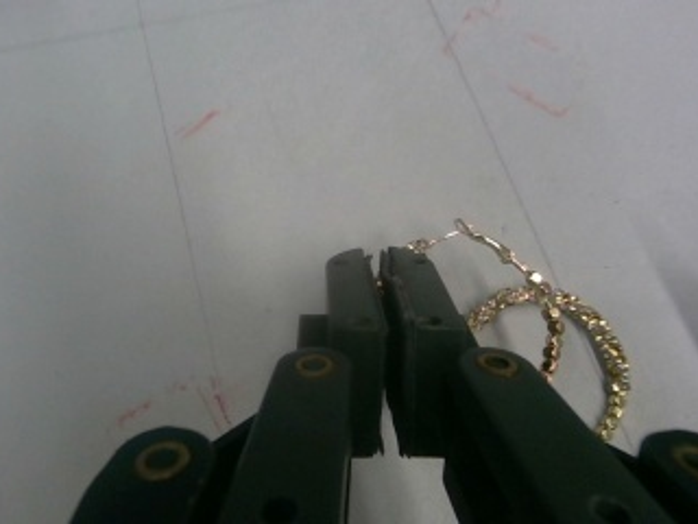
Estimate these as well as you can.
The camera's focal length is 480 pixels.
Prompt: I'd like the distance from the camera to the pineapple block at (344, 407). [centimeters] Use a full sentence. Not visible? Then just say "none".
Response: none

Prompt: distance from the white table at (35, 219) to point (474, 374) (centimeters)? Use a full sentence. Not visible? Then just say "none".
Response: The segment joining the white table at (35, 219) and point (474, 374) has a length of 11.8cm.

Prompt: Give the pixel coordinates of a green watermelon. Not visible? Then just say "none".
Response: none

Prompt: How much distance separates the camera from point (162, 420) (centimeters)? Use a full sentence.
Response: The range from the camera to point (162, 420) is 11.1cm.

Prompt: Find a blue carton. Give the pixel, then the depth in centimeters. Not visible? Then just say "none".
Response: none

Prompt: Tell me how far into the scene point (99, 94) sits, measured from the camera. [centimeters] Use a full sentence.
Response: From the lens, point (99, 94) is about 13.6cm away.

